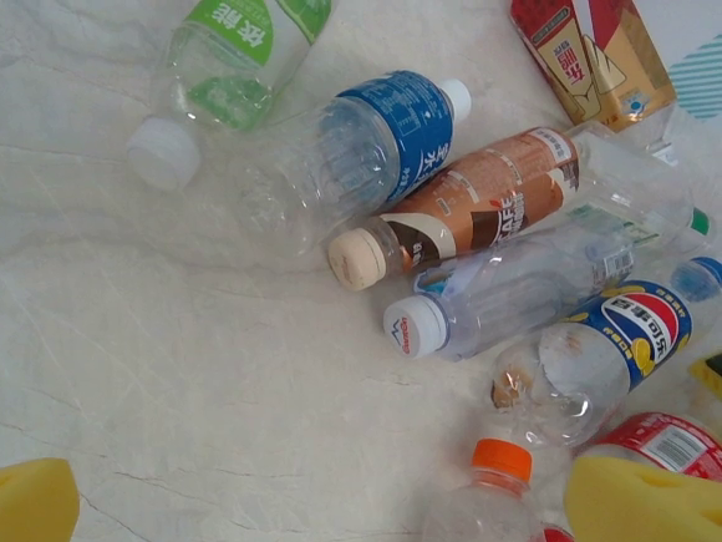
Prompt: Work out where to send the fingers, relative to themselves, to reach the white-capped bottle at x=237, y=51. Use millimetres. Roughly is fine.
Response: left by 38 / up by 77 / forward by 190

